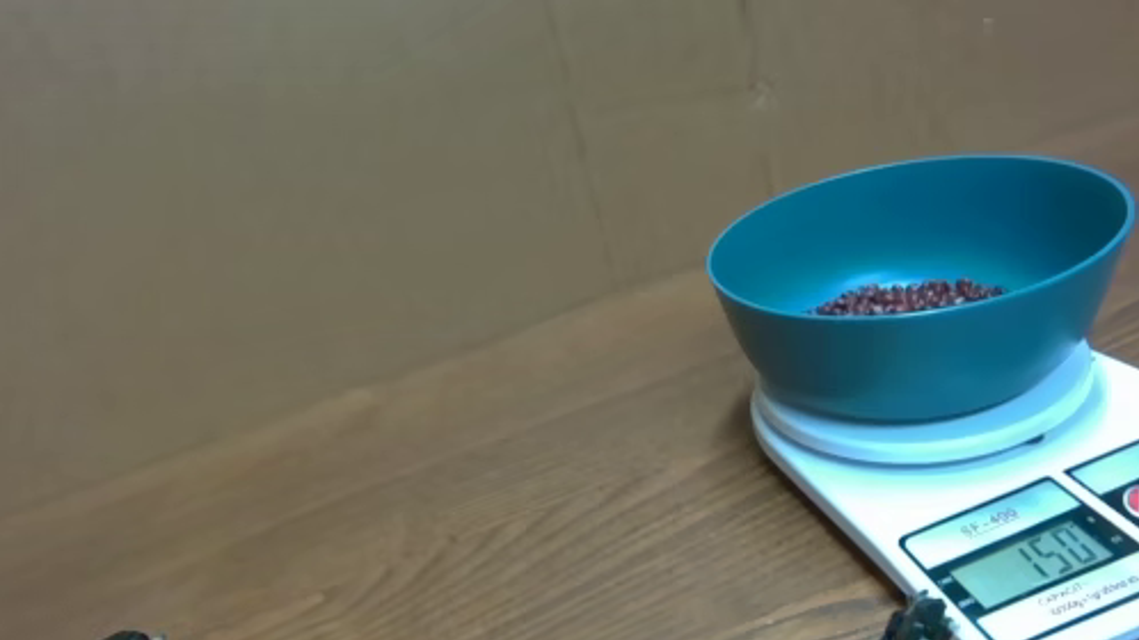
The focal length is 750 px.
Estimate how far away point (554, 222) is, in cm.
58.9
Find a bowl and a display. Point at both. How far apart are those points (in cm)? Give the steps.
Bowl: pixel (1012, 220), depth ≈ 35.6 cm
Display: pixel (1062, 549), depth ≈ 26.1 cm
Gap across the image ≈ 14.8 cm
Depth gap = 35.6 - 26.1 = 9.5 cm
Total distance = √(gap across the image² + depth gap²) = √(14.8² + 9.5²) = 17.6 cm
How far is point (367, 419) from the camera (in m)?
0.559
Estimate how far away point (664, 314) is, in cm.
56.2
